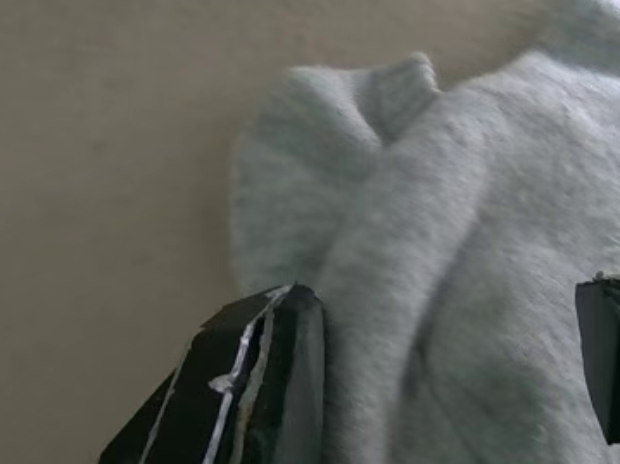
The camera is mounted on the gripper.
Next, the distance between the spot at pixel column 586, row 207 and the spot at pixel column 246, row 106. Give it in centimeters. 7.0 cm
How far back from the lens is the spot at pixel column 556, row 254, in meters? 0.112 m
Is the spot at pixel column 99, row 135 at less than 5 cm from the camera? Nope
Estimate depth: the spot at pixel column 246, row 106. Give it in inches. 5.5 in
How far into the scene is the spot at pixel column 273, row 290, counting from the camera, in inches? 3.5 in
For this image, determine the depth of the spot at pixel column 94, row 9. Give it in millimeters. 150 mm
